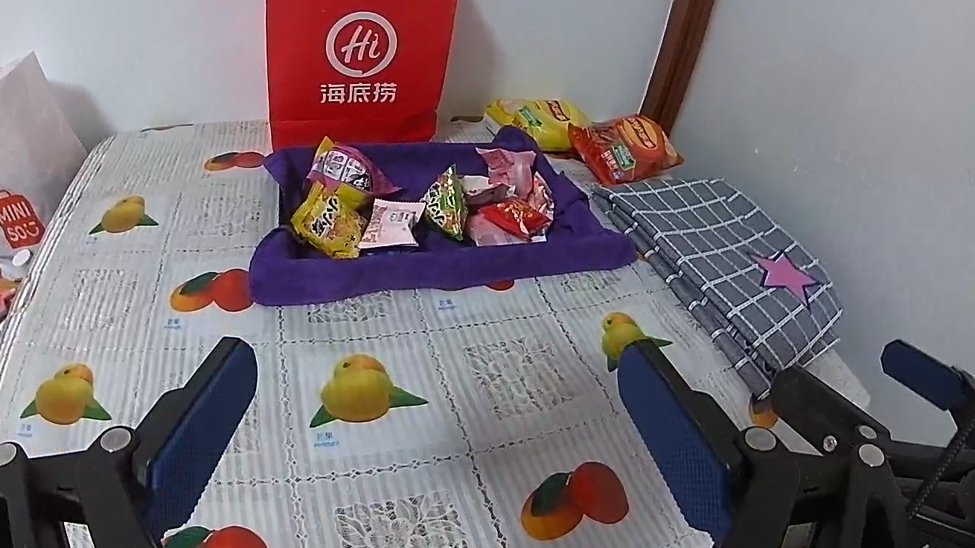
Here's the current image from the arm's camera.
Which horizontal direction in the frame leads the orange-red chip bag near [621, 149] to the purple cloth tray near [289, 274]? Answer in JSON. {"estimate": "left"}
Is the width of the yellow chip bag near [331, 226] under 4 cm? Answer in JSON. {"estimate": false}
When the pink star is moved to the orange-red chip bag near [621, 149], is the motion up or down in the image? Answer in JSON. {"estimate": "up"}
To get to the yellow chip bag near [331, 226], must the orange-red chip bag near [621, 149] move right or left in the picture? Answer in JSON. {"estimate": "left"}
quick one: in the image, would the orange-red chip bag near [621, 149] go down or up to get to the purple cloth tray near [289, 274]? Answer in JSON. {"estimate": "down"}
